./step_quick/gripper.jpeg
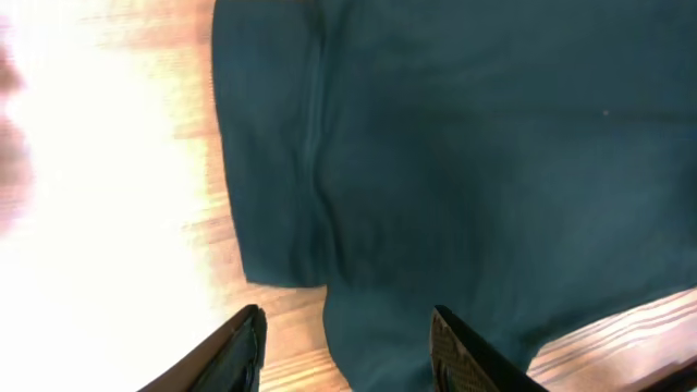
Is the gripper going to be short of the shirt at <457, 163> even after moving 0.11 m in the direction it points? Yes.
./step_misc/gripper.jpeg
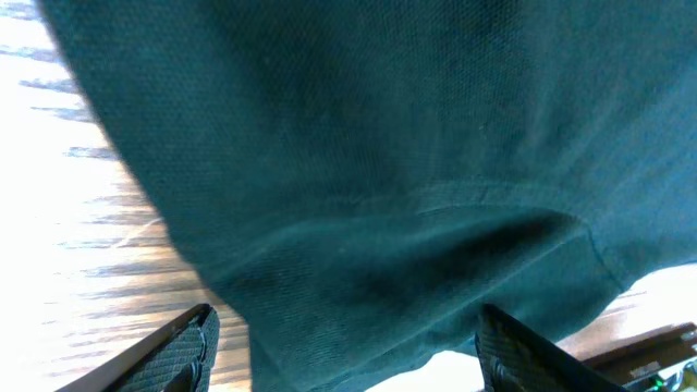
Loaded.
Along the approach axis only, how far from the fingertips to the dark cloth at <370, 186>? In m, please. 0.006 m.
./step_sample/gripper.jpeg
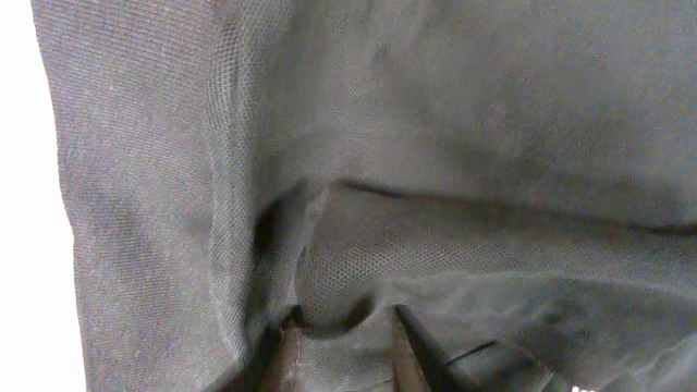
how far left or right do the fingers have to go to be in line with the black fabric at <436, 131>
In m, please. 0.030 m to the right.
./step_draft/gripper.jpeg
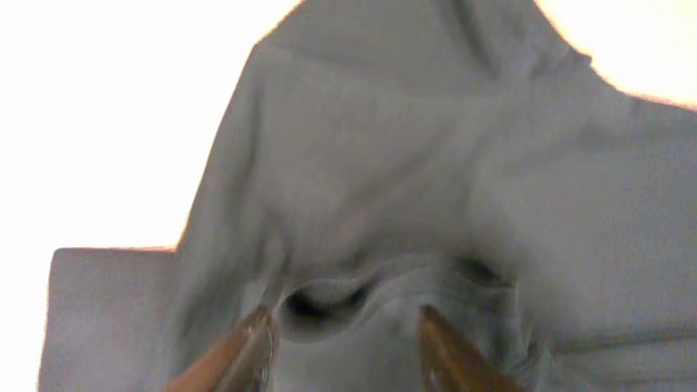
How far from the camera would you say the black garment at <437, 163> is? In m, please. 0.208 m.
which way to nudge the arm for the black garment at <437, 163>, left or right Right.
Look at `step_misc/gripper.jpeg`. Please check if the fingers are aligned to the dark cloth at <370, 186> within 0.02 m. No.
